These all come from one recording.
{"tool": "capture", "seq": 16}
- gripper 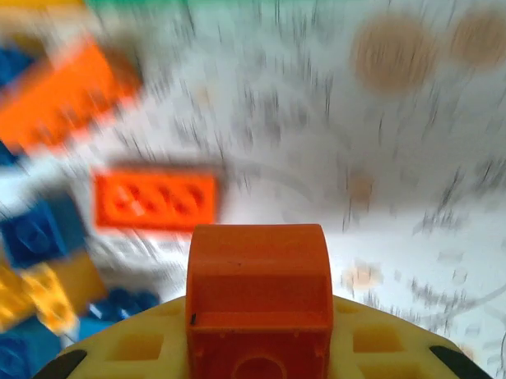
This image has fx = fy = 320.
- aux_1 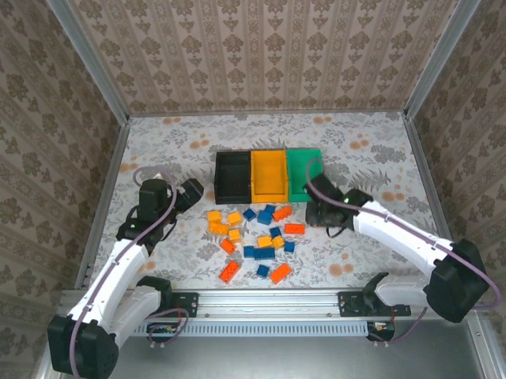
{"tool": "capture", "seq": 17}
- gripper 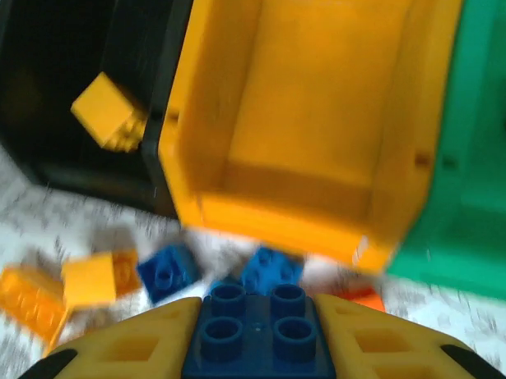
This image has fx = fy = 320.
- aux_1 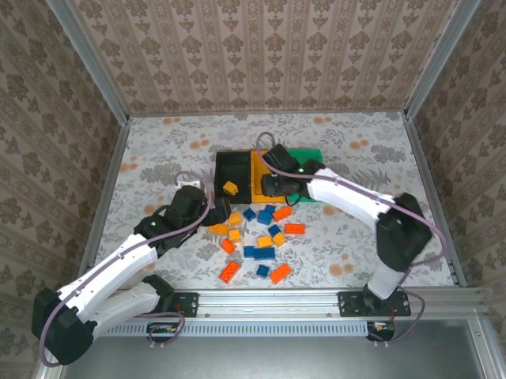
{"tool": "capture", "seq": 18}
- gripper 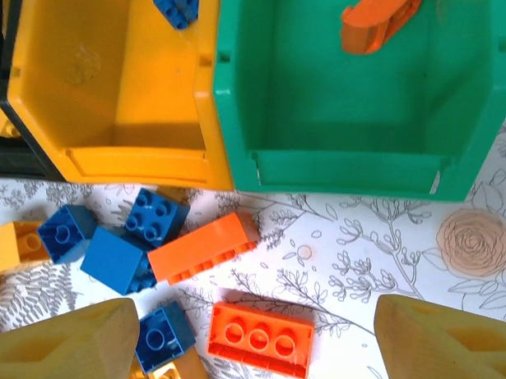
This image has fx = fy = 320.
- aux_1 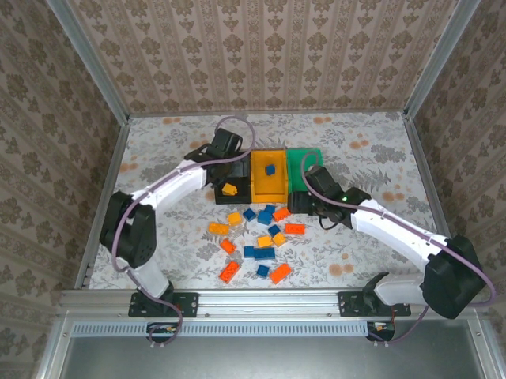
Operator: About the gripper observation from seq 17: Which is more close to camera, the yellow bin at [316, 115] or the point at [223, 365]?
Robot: point at [223, 365]
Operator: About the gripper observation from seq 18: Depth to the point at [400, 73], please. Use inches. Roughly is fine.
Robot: 8
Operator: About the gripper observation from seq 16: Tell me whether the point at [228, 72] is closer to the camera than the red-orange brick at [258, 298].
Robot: Nope
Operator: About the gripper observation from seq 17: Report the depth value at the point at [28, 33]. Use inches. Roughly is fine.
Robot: 8
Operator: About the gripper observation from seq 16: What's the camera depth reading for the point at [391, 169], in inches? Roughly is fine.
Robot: 6
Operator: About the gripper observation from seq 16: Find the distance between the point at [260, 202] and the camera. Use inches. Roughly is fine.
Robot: 7
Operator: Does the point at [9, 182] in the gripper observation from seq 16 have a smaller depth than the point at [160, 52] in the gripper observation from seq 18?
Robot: Yep
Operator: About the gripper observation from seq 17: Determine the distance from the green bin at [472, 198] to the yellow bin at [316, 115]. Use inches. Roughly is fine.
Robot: 4
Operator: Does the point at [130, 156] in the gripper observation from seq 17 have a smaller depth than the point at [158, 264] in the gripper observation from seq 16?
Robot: Nope
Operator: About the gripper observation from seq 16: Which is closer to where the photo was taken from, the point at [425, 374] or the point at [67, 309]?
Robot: point at [425, 374]
